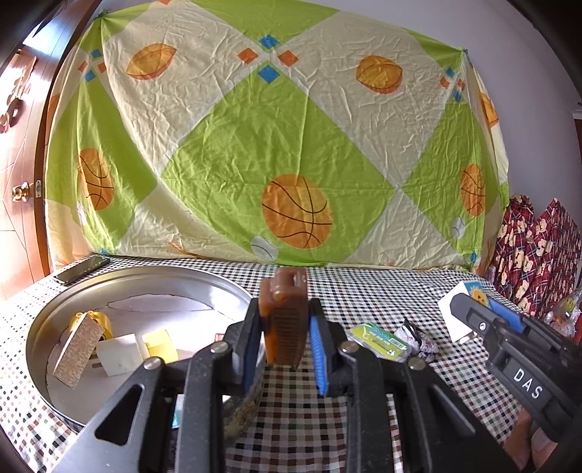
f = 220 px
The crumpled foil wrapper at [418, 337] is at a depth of 9 in.
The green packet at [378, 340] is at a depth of 9 in.
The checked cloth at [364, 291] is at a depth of 17 in.
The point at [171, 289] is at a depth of 12 in.
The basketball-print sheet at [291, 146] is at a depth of 17 in.
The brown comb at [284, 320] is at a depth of 4 in.
